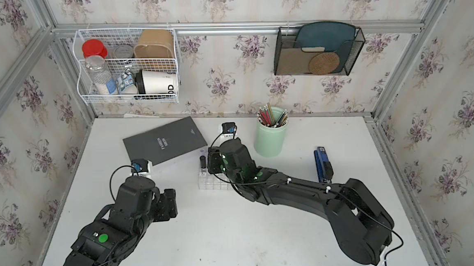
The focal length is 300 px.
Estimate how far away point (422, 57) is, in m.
1.016
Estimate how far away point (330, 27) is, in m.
0.914
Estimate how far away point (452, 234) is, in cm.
89.3
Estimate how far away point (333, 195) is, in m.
0.545
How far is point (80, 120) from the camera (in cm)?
119.2
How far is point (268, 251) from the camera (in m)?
0.874
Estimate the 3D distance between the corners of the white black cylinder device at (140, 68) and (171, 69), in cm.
9.7
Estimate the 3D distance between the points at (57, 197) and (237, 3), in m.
0.876
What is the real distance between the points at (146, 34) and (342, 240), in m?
0.791
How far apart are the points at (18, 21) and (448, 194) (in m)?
1.352
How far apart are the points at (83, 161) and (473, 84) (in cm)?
125.4
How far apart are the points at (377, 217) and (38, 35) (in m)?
1.020
